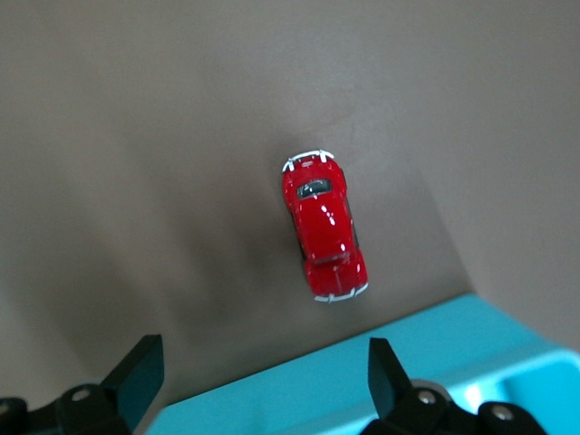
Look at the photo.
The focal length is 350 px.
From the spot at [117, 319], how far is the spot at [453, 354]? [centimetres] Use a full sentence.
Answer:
In the real scene, the spot at [117, 319] and the spot at [453, 354] are separated by 26.3 cm, point to point.
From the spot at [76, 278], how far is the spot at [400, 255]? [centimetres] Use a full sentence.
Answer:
In the real scene, the spot at [76, 278] and the spot at [400, 255] are separated by 26.9 cm, point to point.
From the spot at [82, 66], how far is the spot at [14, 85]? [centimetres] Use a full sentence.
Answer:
In the real scene, the spot at [82, 66] and the spot at [14, 85] are separated by 5.5 cm, point to point.
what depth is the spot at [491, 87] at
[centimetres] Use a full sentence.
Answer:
Seen from the camera, the spot at [491, 87] lies at a depth of 25.2 cm.
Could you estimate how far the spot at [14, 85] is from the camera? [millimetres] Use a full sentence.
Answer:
The spot at [14, 85] has a depth from the camera of 263 mm.
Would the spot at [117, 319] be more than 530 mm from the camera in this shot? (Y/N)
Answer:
N
